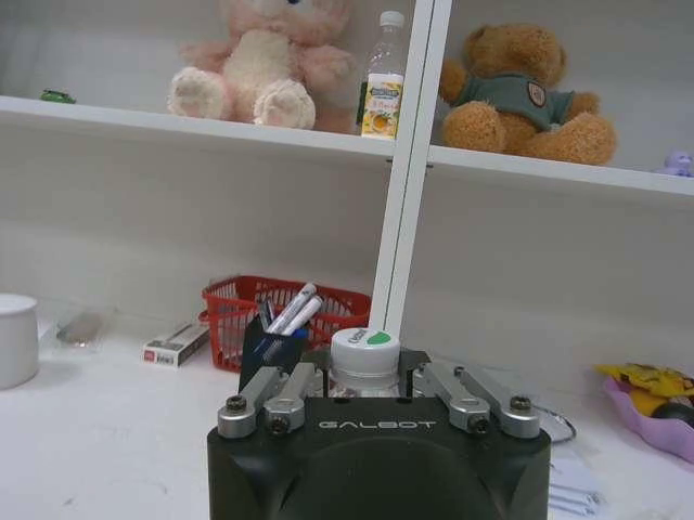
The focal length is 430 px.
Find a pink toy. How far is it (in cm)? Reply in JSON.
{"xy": [258, 78], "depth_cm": 57.7}
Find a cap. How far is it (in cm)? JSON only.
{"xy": [392, 16], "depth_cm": 55.3}
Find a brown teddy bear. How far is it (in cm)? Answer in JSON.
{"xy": [510, 65], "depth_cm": 57.7}
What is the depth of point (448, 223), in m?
0.72
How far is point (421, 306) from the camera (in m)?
0.74
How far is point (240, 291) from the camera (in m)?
0.74
